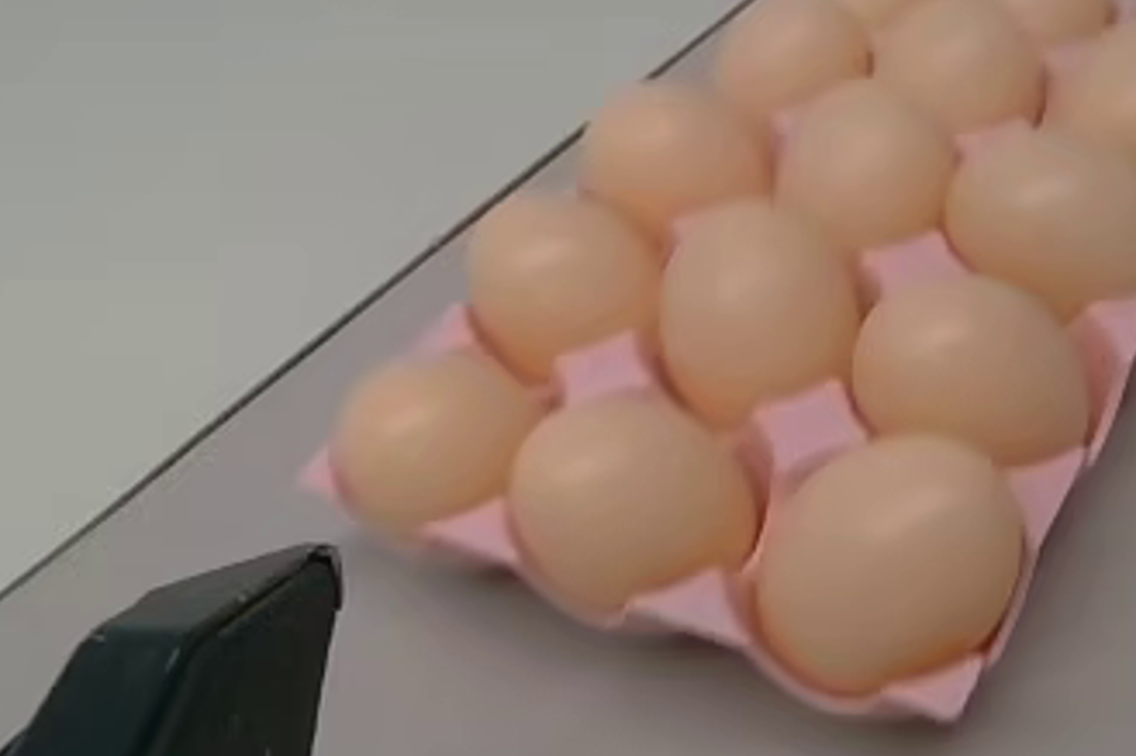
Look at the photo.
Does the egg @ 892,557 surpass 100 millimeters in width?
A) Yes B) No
B)
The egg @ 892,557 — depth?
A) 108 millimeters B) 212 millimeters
B)
